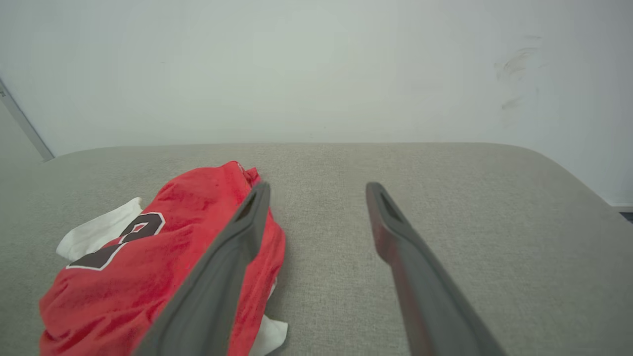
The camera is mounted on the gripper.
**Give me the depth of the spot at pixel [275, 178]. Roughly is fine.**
about 38 centimetres

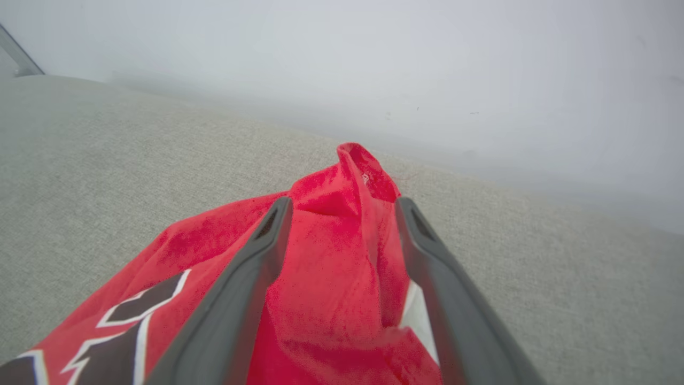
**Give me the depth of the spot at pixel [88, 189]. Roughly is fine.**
about 23 centimetres

